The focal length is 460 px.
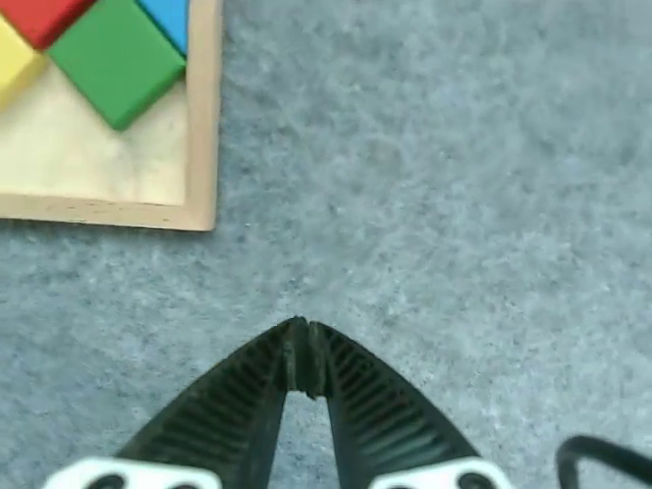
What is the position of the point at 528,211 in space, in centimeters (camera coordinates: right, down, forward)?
(7.2, -1.3, 17.5)

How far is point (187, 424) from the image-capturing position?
0.281 feet

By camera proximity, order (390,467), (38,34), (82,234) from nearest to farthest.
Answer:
(390,467), (38,34), (82,234)

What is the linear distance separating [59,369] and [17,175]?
0.078 m

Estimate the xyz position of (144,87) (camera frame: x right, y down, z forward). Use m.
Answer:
(-0.068, -0.055, 0.162)

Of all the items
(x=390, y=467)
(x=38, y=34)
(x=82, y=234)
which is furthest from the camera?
(x=82, y=234)

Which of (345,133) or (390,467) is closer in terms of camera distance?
(390,467)

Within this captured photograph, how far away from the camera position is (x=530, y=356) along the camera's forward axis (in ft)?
0.603

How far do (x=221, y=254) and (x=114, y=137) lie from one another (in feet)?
0.191

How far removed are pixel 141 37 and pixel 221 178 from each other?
0.179 feet

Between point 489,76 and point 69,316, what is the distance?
185 mm

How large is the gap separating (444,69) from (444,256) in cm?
6.9

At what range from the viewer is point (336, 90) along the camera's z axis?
0.168 meters

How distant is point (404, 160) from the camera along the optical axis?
17.2 cm

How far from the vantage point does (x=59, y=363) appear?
0.611 ft

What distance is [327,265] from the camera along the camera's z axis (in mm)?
179

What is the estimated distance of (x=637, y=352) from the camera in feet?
0.600

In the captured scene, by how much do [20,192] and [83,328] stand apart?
57 mm

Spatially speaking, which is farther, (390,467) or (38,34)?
(38,34)

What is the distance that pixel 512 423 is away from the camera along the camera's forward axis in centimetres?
18.8

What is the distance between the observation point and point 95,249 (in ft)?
0.589

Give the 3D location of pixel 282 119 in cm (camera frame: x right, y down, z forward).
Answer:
(-2.1, -4.6, 17.1)

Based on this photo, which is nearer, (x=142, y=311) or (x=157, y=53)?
(x=157, y=53)
